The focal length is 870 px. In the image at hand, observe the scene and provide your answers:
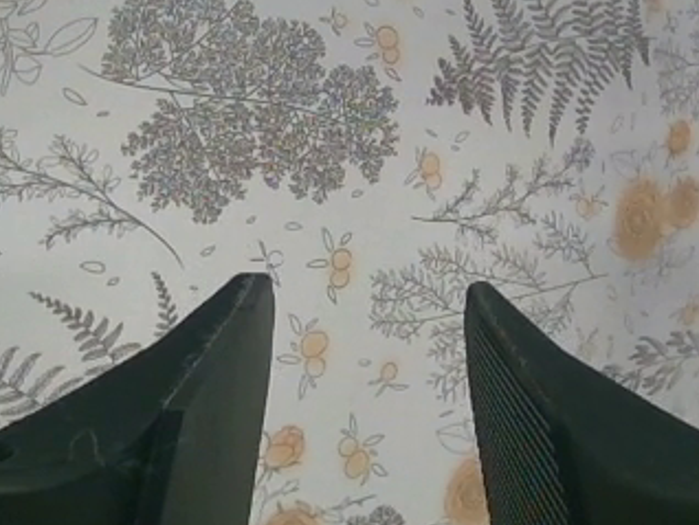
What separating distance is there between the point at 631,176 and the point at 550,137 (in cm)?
6.8

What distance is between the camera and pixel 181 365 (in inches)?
4.01

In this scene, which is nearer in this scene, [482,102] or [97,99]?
[97,99]

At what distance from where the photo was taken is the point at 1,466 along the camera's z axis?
7.0cm

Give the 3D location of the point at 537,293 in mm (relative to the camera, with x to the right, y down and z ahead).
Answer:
(94, 15, 433)

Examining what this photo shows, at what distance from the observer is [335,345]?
0.368 m

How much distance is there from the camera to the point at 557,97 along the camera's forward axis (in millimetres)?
422

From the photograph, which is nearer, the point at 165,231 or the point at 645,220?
the point at 165,231

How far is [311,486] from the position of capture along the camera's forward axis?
1.221 ft

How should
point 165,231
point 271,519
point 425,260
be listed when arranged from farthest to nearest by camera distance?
1. point 425,260
2. point 271,519
3. point 165,231

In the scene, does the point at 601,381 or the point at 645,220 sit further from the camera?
the point at 645,220

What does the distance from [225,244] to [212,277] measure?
13 mm

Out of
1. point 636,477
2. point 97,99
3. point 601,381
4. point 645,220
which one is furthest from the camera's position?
point 645,220

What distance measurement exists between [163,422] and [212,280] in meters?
0.249

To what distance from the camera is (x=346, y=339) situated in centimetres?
37.1

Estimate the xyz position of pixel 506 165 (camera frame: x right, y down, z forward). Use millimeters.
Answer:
(75, -47, 409)

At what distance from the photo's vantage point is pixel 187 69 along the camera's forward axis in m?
0.313

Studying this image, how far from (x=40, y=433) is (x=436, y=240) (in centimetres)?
31.8

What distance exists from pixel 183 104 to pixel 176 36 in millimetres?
25

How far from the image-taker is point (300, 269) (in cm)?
35.3

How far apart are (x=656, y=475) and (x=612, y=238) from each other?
0.411 meters

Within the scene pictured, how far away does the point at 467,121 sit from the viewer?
391mm

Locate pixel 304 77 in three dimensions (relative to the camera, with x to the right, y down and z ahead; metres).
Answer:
(-0.018, -0.074, 0.341)
